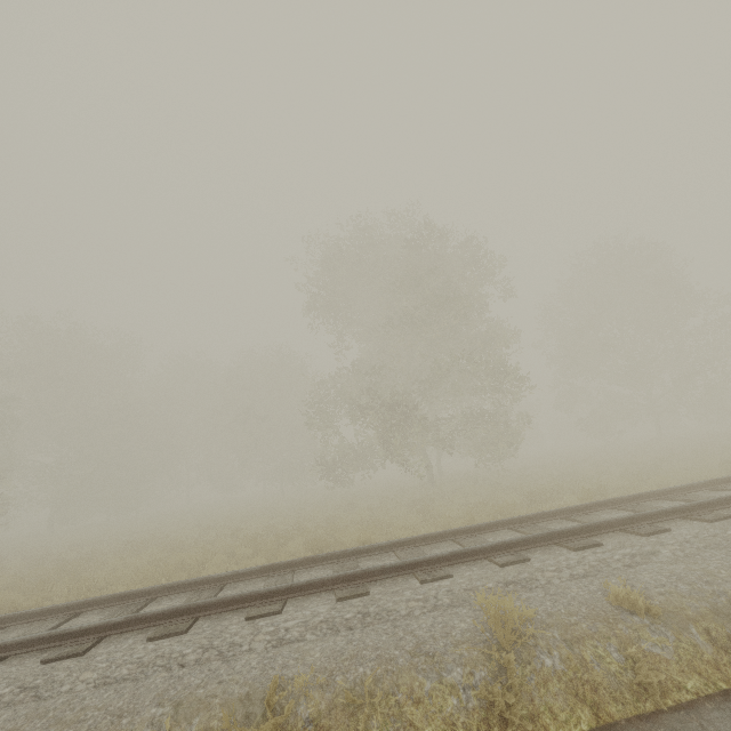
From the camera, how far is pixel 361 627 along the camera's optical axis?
451 cm

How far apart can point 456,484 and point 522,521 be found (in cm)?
1229

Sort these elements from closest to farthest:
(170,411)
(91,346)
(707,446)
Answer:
(707,446), (91,346), (170,411)

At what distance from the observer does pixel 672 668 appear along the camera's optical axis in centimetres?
352

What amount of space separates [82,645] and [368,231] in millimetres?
21615

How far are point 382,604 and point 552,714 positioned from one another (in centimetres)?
214

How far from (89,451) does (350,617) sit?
112 feet

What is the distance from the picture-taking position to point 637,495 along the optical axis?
7953mm

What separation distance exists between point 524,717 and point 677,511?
518cm

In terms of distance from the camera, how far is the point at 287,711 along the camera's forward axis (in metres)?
3.16

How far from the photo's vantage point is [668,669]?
3.52 metres

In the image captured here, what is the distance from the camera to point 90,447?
30453 mm

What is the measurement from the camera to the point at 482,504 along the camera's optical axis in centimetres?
1142

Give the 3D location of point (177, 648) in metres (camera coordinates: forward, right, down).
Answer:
(4.46, -2.30, 3.45)

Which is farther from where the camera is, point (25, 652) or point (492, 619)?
point (25, 652)

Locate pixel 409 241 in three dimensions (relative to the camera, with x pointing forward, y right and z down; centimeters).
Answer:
(1822, 219, -618)

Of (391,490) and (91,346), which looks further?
(91,346)

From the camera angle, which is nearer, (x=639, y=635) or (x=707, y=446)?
(x=639, y=635)

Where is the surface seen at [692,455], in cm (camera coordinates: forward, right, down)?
(1656, 1483, 406)

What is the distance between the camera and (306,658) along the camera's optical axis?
3988 mm

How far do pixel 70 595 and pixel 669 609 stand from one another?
1226 cm

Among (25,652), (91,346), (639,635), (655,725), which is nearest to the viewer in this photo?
(655,725)
